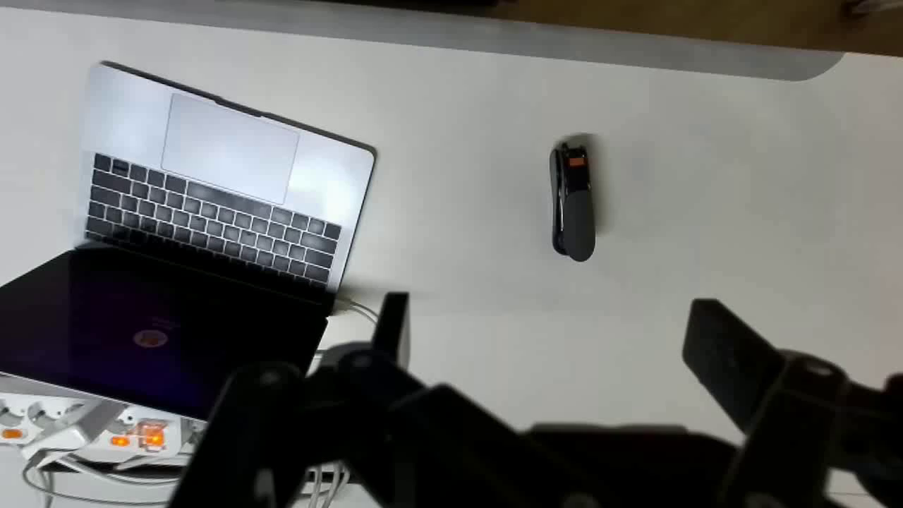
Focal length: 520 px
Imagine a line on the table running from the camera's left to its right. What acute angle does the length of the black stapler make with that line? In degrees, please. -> 84
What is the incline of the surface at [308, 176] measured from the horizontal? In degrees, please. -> 1
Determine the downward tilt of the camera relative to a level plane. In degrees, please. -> 72
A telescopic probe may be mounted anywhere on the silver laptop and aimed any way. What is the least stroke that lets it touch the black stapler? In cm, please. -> 20
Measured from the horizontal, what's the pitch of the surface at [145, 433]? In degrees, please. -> 2
